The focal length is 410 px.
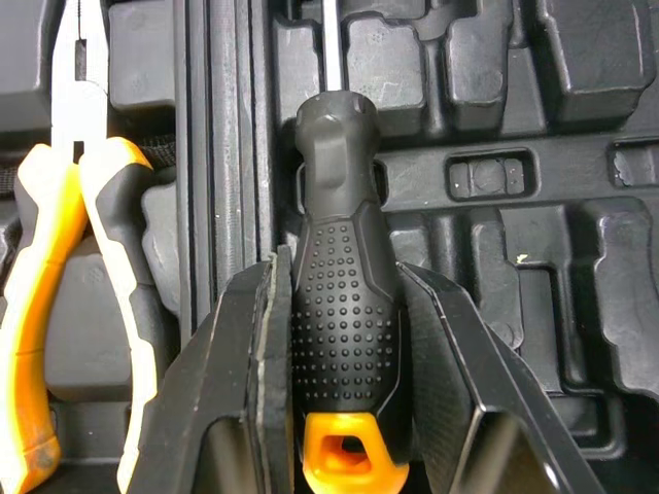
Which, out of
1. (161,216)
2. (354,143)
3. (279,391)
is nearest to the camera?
(279,391)

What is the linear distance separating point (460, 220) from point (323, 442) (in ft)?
0.233

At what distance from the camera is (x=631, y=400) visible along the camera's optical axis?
0.102 meters

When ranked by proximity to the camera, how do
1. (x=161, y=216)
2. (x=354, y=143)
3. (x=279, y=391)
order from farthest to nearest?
1. (x=161, y=216)
2. (x=354, y=143)
3. (x=279, y=391)

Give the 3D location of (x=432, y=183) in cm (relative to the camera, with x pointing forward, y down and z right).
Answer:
(12.0, -1.9, 3.1)

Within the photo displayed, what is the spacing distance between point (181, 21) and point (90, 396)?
0.358 ft

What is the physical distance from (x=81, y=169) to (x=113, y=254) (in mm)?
27

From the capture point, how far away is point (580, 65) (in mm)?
105

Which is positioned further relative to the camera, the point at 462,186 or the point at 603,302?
the point at 462,186

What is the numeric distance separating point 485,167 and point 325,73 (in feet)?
0.178

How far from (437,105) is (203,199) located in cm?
7.1

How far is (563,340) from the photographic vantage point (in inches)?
4.31

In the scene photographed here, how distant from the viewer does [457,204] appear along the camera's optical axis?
119mm

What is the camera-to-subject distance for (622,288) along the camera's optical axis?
10.1 centimetres

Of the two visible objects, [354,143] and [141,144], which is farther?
[141,144]

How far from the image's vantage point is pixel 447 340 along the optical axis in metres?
0.064

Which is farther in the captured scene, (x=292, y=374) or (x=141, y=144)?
(x=141, y=144)

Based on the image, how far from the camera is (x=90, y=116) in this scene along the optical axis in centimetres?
11.8

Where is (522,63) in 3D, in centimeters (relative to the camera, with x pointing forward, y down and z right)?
(11.7, -5.4, 5.6)

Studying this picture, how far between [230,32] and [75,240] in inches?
2.90

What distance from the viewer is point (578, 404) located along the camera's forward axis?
0.109m

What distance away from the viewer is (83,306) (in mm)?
109

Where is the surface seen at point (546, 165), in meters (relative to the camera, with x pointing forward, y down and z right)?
(0.117, -0.024, 0.063)
